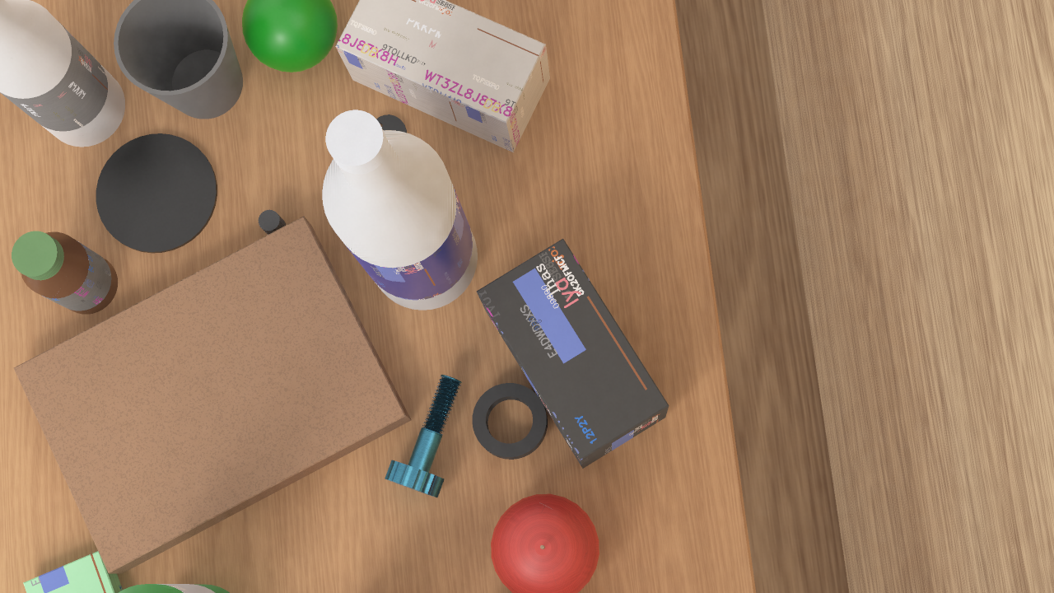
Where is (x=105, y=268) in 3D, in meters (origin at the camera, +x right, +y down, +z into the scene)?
(-0.293, -0.020, 1.097)

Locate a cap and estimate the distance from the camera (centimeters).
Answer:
(270, 221), 109.8 centimeters

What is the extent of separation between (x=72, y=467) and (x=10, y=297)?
14.1 centimetres

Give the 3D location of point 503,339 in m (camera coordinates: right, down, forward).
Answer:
(-0.016, 0.030, 1.092)

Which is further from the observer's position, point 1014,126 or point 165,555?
point 165,555

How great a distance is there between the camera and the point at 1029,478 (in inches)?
36.27

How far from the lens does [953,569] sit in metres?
1.159

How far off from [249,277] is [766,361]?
80.2 cm

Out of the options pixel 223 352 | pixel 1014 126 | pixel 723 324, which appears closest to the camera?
pixel 1014 126

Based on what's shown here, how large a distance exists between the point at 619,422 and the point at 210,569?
304 millimetres

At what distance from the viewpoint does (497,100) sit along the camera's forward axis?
3.455 feet

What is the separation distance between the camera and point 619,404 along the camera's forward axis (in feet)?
3.315

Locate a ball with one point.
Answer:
(290,32)

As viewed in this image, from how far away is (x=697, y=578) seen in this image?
1061 mm

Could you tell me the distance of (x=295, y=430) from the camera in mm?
1064

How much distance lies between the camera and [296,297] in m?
1.081

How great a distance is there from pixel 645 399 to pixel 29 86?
0.442 metres

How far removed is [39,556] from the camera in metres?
1.089

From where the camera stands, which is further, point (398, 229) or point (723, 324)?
point (723, 324)
